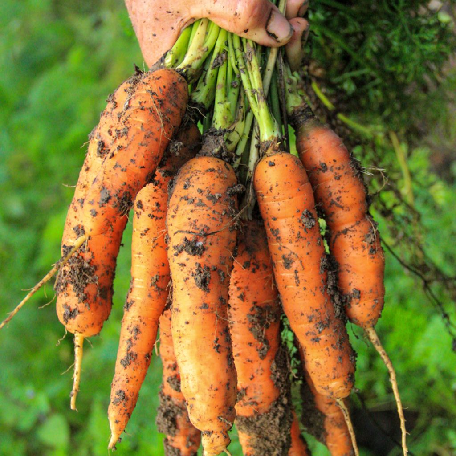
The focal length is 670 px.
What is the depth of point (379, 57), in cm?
48.9
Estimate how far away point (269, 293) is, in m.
0.399
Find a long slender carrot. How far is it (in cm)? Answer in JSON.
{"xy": [112, 195], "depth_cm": 36.0}
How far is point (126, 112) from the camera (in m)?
0.361
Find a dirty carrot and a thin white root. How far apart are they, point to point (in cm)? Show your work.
Dirty carrot: pixel (296, 245), depth ≈ 37.0 cm
Thin white root: pixel (77, 368), depth ≈ 40.6 cm
Difference in the image plane ≈ 15.0 cm
Depth difference = 40.6 − 37.0 = 3.6 cm
Straight-line distance = √(difference in the image plane² + depth difference²) = √(15.0² + 3.6²) = 15.4 cm
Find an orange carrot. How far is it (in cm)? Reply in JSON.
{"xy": [346, 230], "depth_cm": 38.5}
